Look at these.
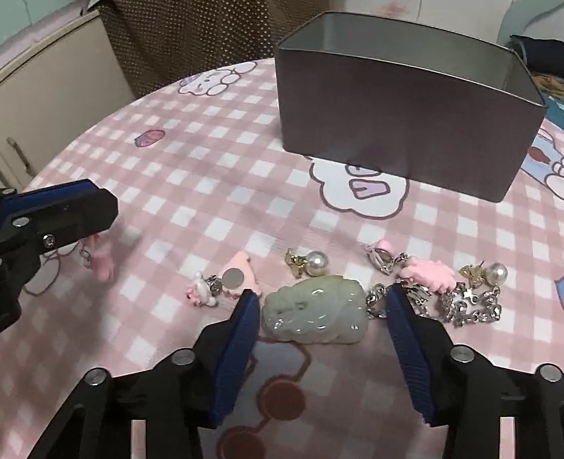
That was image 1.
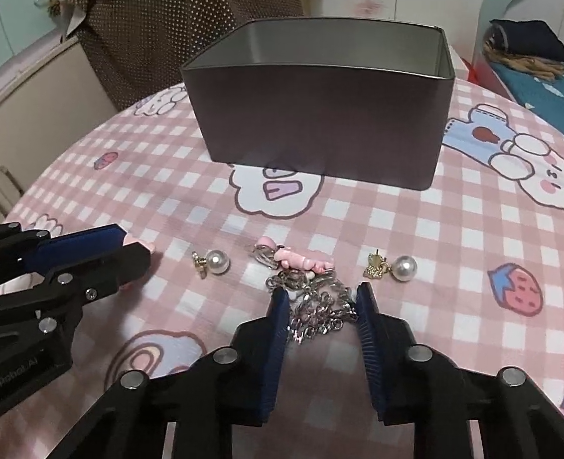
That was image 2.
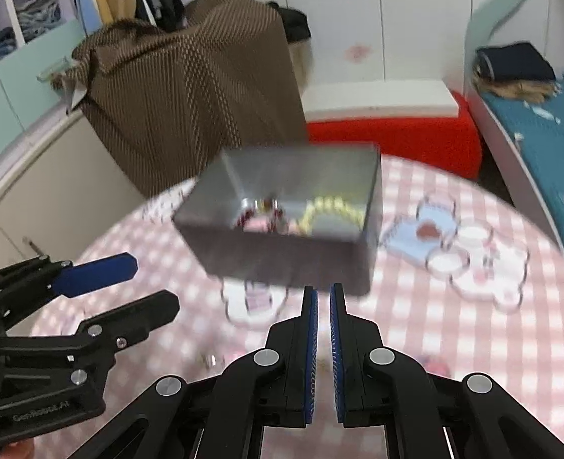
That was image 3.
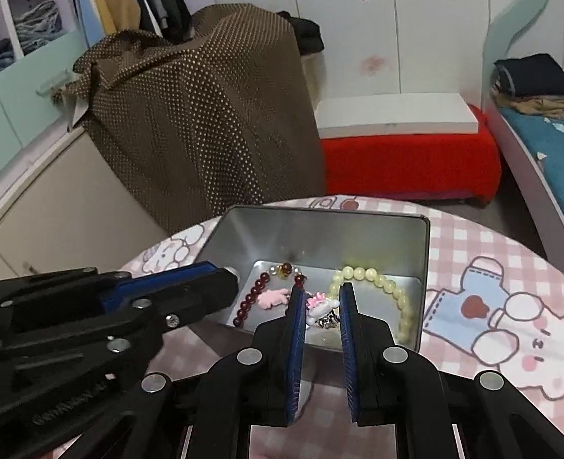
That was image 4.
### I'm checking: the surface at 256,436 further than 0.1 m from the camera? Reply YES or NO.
YES

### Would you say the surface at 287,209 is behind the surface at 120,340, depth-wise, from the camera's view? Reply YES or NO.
YES

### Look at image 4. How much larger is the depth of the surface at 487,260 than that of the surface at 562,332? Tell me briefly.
I'd say 0.065 m.

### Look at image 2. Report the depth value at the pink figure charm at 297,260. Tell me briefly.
About 0.139 m.

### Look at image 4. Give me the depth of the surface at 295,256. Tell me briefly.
0.252 m from the camera.

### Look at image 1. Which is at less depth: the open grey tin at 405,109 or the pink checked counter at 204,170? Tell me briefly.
The open grey tin is nearer.

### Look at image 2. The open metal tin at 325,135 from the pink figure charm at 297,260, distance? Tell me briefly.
About 0.066 m.

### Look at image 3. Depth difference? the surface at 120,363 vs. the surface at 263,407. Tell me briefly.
Around 0.158 m deeper.

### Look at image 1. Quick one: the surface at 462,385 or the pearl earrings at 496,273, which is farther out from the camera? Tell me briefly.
The pearl earrings at 496,273 are deeper.

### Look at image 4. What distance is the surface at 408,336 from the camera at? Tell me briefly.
Close to 0.184 m.

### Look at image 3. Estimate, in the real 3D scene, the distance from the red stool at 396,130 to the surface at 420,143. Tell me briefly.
I'd say 0.115 m.

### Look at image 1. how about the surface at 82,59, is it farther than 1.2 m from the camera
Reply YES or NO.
NO

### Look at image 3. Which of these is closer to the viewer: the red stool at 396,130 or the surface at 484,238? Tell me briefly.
Should be the surface at 484,238.

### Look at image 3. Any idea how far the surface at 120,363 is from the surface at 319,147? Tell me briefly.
Approximately 0.251 m.

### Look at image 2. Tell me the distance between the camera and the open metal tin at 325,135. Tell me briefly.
Its depth is about 0.155 m.

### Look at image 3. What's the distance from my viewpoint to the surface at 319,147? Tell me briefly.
Roughly 0.244 m from the viewpoint.

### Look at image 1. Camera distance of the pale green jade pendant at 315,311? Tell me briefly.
About 0.120 m.

